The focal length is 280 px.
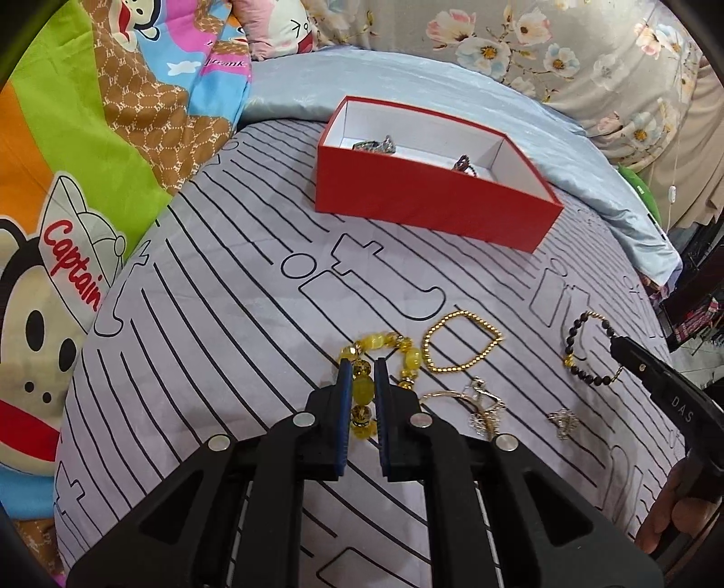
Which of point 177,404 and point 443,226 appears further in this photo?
point 443,226

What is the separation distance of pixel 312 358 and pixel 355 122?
0.312 meters

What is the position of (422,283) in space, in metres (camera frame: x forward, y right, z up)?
(0.207, 0.046, 0.008)

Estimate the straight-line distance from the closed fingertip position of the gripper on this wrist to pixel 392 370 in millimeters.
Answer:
41

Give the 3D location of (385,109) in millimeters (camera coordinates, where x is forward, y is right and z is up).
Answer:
(305, 31, 240)

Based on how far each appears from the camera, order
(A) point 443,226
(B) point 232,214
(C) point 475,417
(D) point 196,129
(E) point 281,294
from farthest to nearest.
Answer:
(D) point 196,129 > (A) point 443,226 > (B) point 232,214 > (E) point 281,294 > (C) point 475,417

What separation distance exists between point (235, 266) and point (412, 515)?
20.0 centimetres

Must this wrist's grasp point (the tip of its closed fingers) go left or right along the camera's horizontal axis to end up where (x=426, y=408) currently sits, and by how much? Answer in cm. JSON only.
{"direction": "right", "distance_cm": 3.9}

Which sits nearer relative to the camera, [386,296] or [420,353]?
[420,353]

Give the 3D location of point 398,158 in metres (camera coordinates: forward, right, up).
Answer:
(0.189, 0.027, 0.101)

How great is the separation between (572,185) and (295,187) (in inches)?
18.64

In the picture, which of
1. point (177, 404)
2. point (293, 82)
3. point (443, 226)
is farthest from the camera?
point (293, 82)

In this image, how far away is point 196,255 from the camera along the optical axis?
7.46 inches

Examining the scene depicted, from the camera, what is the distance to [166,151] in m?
0.273

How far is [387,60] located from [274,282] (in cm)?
95.1

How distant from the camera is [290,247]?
0.685 feet

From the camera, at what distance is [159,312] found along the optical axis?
0.515 ft

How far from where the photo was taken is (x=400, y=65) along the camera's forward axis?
68.0cm

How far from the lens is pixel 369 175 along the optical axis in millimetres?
204

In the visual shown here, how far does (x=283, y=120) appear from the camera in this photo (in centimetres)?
35.7

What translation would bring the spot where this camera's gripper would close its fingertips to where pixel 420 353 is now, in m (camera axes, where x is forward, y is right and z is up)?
(0.043, 0.038, -0.004)

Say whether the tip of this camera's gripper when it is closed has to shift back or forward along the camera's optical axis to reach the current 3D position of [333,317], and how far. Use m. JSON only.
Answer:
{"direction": "forward", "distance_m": 0.049}

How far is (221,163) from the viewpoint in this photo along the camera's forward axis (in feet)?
0.894

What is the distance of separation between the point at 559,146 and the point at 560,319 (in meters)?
0.606

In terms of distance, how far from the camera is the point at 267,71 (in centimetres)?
45.3

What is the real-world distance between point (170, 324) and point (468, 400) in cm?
20.2

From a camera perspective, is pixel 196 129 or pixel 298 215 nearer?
pixel 298 215
